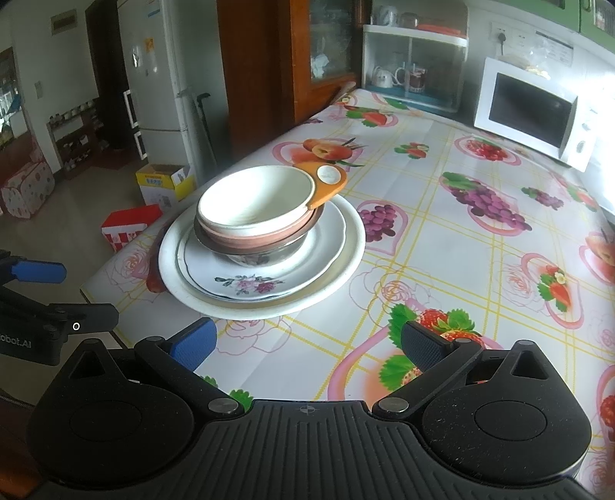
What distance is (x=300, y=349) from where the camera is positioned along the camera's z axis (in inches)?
9.63

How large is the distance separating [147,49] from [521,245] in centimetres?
156.8

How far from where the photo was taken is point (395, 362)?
0.758 feet

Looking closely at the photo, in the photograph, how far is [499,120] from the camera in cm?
66.9

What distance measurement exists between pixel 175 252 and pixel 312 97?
2.172ft

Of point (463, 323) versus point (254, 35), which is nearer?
point (463, 323)

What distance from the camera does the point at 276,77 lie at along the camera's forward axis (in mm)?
665

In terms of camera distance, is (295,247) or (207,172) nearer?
(295,247)

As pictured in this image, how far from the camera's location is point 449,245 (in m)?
0.34

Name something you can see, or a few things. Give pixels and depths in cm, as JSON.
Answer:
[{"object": "orange dish", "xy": [326, 182], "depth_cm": 26.6}]

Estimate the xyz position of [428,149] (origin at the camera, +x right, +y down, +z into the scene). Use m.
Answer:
(0.260, -0.230, 0.557)

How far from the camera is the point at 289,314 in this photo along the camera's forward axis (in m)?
0.27

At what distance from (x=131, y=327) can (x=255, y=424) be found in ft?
0.91

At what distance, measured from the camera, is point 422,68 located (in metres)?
0.81

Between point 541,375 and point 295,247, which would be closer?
point 541,375

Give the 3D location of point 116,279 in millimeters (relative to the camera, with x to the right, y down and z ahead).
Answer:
(-243, 31, 306)

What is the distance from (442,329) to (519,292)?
128mm

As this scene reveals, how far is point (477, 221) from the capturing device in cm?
37.2
